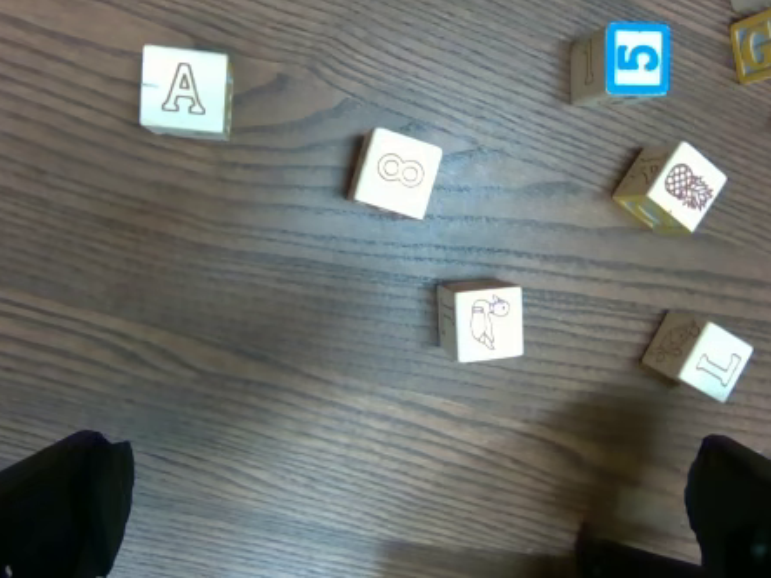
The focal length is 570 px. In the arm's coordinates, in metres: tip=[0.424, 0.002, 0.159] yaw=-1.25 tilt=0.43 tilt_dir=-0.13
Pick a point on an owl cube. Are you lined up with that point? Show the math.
Owl cube: pixel (481, 322)
Where the gripper would land: (317, 313)
Error right in the picture ≈ 0.066 m
Error up in the picture ≈ 0.000 m
Picture right, in the arm's axes = (cos(yaw), sin(yaw)) = (cos(-1.25), sin(-1.25)) = (0.315, -0.949)
Picture up, in the arm's axes = (-sin(yaw), cos(yaw)) = (0.949, 0.315)
Move = error right × picture right + error up × picture up = 0.066 × (0.315, -0.949) + 0.000 × (0.949, 0.315) = (0.021, -0.063) m
New position = tip + move = (0.424, 0.002) + (0.021, -0.063) = (0.445, -0.061) m
Distance to move = √(0.021² + (-0.063)²) = 0.066 m
Lined up (within 0.02 m)? 0.066 ≥ 0.02, so no
